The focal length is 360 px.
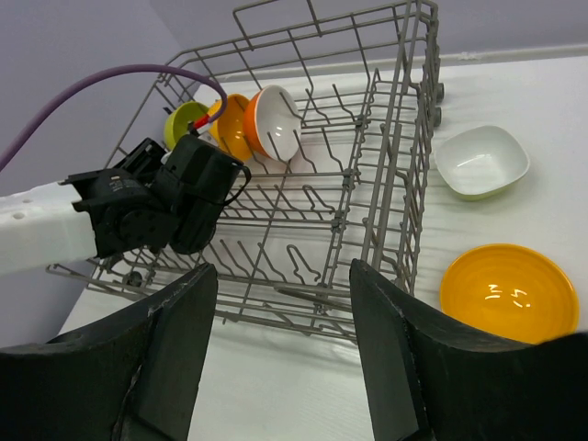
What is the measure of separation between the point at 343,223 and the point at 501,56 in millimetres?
388

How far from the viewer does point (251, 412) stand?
0.449 meters

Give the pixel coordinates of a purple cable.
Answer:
[120,70]

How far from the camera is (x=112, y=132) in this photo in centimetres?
72.9

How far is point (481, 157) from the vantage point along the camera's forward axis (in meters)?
0.491

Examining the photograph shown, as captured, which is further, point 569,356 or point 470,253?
point 470,253

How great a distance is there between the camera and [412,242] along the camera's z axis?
46.7 cm

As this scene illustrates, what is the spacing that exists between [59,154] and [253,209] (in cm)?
38.5

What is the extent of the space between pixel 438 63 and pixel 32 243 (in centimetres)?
52.9

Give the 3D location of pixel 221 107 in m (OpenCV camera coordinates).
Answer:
(-0.092, -0.143, 0.451)

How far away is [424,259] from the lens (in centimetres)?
46.2

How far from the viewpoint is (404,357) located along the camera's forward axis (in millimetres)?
76

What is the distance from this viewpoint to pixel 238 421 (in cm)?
44.9

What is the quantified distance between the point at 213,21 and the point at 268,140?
370 millimetres

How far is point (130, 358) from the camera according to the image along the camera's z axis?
0.236ft

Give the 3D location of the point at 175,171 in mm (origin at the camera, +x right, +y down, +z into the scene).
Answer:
(-119, -51, 358)

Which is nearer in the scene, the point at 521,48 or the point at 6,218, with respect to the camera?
the point at 6,218

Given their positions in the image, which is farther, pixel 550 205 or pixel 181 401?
pixel 550 205
